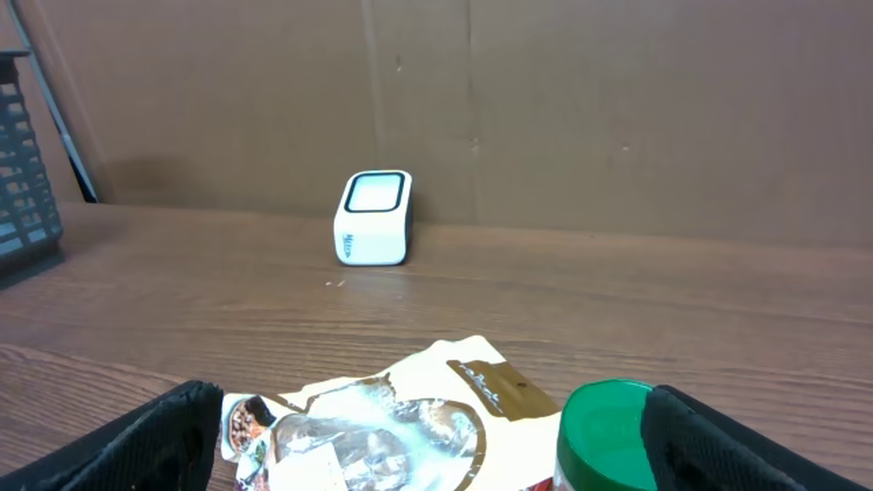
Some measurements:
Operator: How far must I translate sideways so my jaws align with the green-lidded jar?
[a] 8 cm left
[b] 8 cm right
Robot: [b]
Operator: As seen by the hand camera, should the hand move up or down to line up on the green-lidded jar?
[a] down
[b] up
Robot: [a]
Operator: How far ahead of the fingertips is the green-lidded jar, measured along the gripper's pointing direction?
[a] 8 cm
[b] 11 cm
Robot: [a]
